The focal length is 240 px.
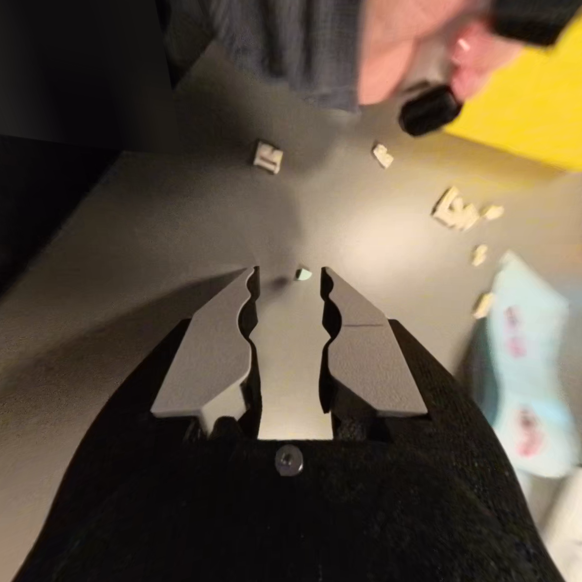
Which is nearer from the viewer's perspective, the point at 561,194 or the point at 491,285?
the point at 491,285

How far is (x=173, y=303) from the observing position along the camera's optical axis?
0.140 m

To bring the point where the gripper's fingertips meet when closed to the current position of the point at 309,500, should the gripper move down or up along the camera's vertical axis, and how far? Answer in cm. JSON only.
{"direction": "down", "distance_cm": 5.2}

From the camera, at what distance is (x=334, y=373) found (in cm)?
7.2

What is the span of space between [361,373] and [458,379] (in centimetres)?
21.1

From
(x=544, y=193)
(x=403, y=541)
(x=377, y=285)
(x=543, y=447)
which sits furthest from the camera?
(x=544, y=193)

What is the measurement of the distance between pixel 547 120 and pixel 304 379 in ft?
0.919

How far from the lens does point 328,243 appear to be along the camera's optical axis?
0.580 feet

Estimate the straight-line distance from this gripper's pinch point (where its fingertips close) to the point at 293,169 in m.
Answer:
0.070

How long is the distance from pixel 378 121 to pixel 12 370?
273 mm

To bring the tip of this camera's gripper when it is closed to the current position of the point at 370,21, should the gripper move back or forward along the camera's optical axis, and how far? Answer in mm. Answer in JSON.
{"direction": "back", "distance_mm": 59}

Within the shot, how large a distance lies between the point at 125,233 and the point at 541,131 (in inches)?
13.12

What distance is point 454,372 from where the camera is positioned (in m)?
0.224

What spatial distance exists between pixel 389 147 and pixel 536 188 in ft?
0.676

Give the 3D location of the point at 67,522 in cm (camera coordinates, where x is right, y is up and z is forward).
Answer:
(-4.2, -4.3, 4.5)

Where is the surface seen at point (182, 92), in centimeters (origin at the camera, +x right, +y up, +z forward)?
(-6.2, 11.3, 14.0)

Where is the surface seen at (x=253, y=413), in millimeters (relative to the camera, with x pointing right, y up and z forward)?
(-24, -78, 156)

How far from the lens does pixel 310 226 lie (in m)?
0.171

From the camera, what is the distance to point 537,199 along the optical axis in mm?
272

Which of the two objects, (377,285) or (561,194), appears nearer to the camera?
(377,285)

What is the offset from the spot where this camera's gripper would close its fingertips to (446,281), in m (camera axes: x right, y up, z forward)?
(0.140, -0.005, 0.067)

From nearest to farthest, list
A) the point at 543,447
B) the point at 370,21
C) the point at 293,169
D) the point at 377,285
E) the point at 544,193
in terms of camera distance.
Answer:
the point at 370,21, the point at 293,169, the point at 377,285, the point at 543,447, the point at 544,193

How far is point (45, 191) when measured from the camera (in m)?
0.123

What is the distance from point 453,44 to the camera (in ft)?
0.319

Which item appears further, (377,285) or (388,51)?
(377,285)

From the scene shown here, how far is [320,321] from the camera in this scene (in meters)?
0.175
